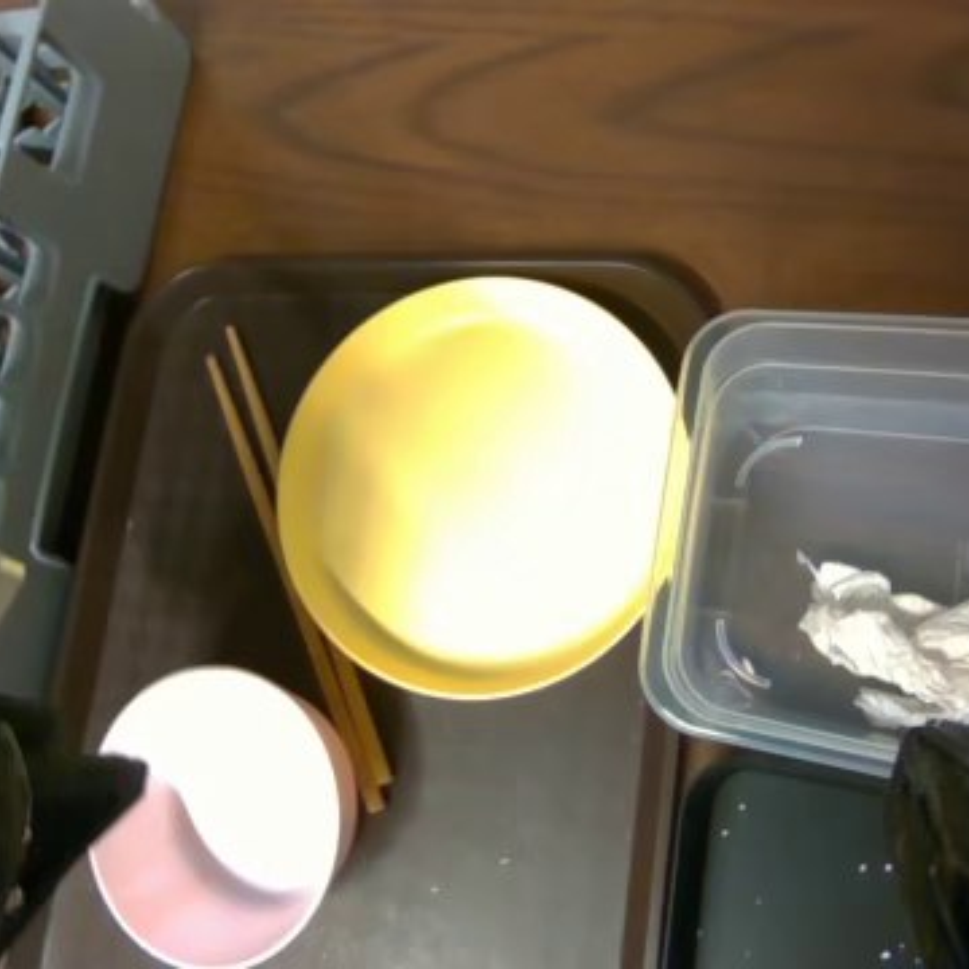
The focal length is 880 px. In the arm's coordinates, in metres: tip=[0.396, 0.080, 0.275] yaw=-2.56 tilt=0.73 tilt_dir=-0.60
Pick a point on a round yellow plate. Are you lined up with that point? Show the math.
Round yellow plate: pixel (472, 467)
Where the gripper would land if lowered straight down: (667, 723)
Offset right in the picture: about -0.082 m
Offset up in the picture: about 0.112 m
Picture right, in the arm's axes = (cos(yaw), sin(yaw)) = (cos(-2.56), sin(-2.56)) = (-0.836, -0.549)
Picture up, in the arm's axes = (-sin(yaw), cos(yaw)) = (0.549, -0.836)
Move = offset right * picture right + offset up * picture up = -0.082 * (-0.836, -0.549) + 0.112 * (0.549, -0.836) = (0.130, -0.049) m
Target = tip + move = (0.396, 0.080) + (0.130, -0.049) = (0.526, 0.031) m
Length of the move = sqrt(0.130^2 + (-0.049)^2) = 0.139 m
Lined up (within 0.02 m)? 0.139 >= 0.02, so no
